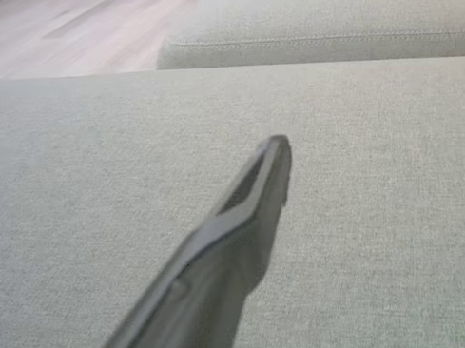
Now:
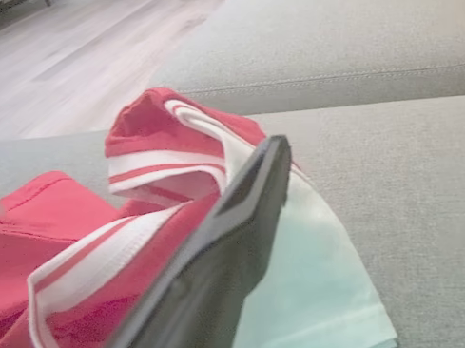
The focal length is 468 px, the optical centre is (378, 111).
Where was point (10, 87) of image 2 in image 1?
[22, 42]
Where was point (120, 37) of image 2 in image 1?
[131, 0]
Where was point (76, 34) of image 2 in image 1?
out of view
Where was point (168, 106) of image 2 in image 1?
moved
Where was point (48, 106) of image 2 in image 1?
[59, 62]
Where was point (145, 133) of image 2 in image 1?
moved
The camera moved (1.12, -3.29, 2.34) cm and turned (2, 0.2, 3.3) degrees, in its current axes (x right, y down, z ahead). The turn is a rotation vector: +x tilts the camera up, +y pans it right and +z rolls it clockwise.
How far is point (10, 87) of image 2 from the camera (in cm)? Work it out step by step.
Same point in image 1: (22, 42)
Lens distortion: too large to triangulate
Depth by eye ≈ 169.9 cm
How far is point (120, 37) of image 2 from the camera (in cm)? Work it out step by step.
Same point in image 1: (131, 0)
Lens distortion: small
With the camera's turn undone = (131, 0) rotated by (-2, -0.2, -3.3) degrees = (125, 31)
Disparity in y = 31 - 37 = -6 px, too small to triangulate
Depth by eye ≈ 206.1 cm
